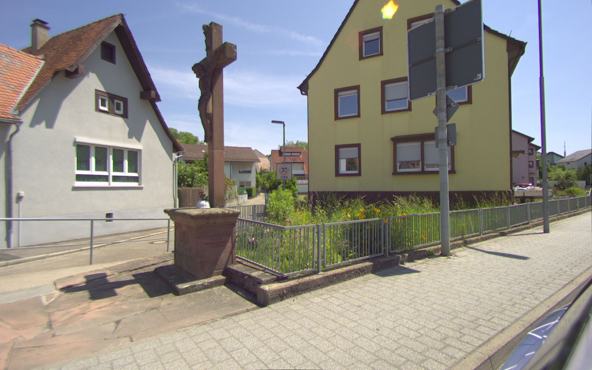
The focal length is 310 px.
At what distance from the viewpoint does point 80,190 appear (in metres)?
12.1

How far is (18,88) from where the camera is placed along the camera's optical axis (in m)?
11.2

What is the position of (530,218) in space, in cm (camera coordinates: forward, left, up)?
(1004, -781, -116)

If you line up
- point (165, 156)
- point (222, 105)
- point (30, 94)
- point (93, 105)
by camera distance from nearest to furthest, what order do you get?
point (222, 105) → point (30, 94) → point (93, 105) → point (165, 156)

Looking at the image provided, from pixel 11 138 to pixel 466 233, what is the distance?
14.0m

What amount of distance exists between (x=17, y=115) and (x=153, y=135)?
5485 millimetres

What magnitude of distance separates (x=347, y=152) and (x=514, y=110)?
23.3 ft

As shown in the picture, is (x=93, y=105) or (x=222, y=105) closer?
(x=222, y=105)

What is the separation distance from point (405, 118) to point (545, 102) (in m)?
5.72

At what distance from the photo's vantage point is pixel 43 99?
11113 mm

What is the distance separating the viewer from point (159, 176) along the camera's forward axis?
51.0 ft

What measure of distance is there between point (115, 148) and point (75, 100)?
2.34m

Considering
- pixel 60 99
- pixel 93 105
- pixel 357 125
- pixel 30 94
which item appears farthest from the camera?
pixel 357 125

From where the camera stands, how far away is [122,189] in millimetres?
13721

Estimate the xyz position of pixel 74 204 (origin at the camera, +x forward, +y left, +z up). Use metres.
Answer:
(11.90, 8.45, -0.88)

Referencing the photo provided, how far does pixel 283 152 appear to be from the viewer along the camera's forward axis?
79.2 meters

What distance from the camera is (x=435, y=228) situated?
21.8 ft

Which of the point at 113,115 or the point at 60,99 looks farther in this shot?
the point at 113,115

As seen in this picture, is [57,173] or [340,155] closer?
[57,173]

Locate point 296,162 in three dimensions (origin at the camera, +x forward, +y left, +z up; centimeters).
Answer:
(7669, -113, 447)

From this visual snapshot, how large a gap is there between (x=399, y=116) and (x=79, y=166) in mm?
13938

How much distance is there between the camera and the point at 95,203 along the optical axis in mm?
12610

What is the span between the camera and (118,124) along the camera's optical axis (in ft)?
44.8
